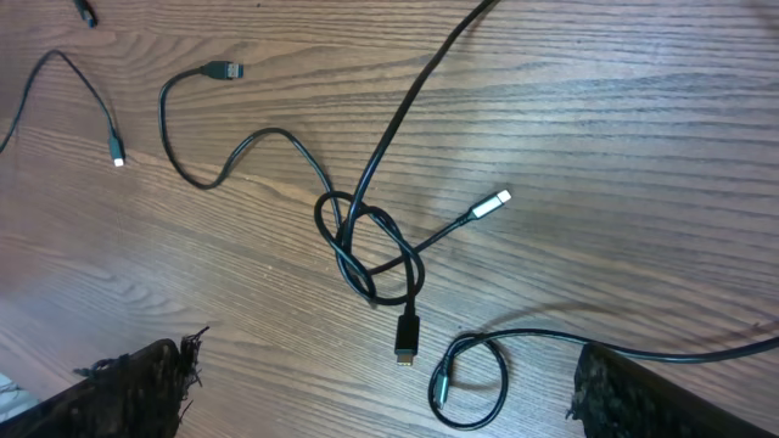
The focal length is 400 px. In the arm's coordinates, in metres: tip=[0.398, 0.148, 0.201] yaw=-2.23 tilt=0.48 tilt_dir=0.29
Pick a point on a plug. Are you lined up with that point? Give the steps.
Plug: pixel (223, 71)
Where the gripper would land: (500, 225)
Error right in the image: about -0.252 m
Error up in the image: about 0.126 m
Image right, in the arm's axes = (cos(yaw), sin(yaw)) = (cos(-2.23), sin(-2.23)) = (-0.612, -0.790)
Image up, in the arm's axes = (-sin(yaw), cos(yaw)) = (0.790, -0.612)
Move = error right * image right + error up * image up = -0.252 * (-0.612, -0.790) + 0.126 * (0.790, -0.612) = (0.254, 0.122) m
New position = tip + move = (0.398, 0.148) + (0.254, 0.122) = (0.652, 0.270) m
Distance to move = sqrt(0.254^2 + 0.122^2) = 0.282 m
Lined up (within 0.02 m)? 0.282 >= 0.02, so no
